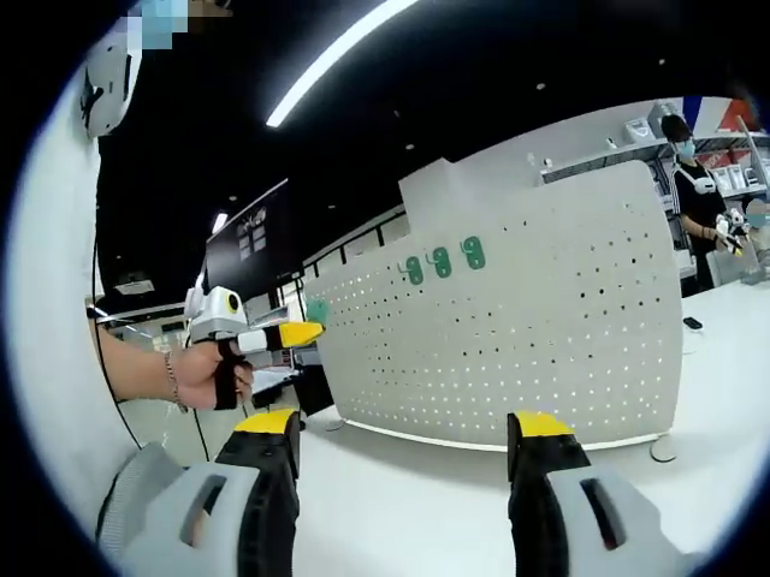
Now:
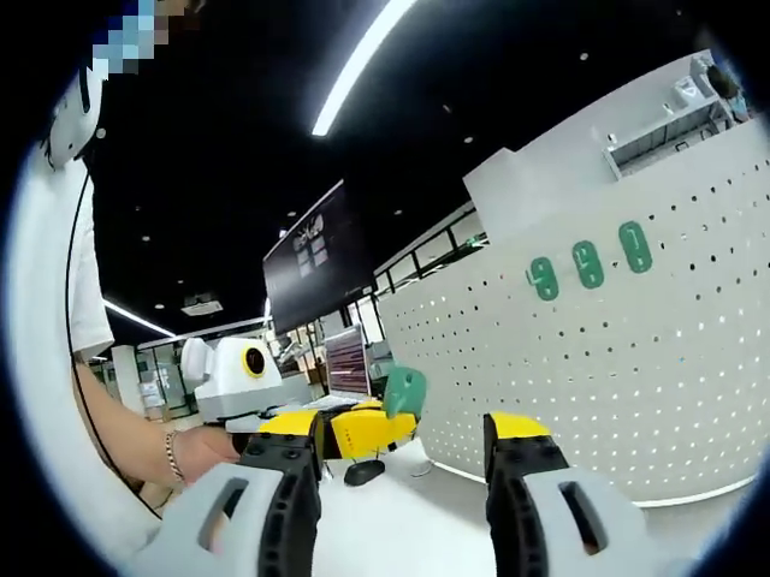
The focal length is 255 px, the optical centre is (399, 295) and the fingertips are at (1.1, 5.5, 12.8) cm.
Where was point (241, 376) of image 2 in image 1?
[225, 310]
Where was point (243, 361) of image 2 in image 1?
[227, 301]
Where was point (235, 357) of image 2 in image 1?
[223, 298]
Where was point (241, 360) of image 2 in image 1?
[226, 300]
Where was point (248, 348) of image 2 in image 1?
[229, 294]
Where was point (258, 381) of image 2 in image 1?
[234, 315]
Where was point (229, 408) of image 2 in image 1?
[218, 325]
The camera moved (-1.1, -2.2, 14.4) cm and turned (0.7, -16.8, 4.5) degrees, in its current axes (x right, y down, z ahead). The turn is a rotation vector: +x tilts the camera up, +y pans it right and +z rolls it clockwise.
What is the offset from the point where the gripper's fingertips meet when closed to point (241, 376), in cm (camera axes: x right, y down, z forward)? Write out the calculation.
Same point in image 1: (225, 310)
Lens distortion: too large to triangulate
Estimated depth ~ 15.1 cm
Right of the camera ~ -11.4 cm
Down from the camera ~ 5.9 cm
From the fingertips = (right, down, depth) - fingertips = (-11.4, 5.9, 15.1) - (1.1, 5.5, 12.8) = (-12.5, 0.4, 2.3) cm
Between the fingers? no
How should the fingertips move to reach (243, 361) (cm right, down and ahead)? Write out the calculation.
Same point in image 1: (227, 301)
Lens distortion: too large to triangulate
Estimated depth ~ 15.7 cm
Right of the camera ~ -11.4 cm
Down from the camera ~ 4.8 cm
From the fingertips = (right, down, depth) - fingertips = (-11.4, 4.8, 15.7) - (1.1, 5.5, 12.8) = (-12.5, -0.7, 2.9) cm
Between the fingers? no
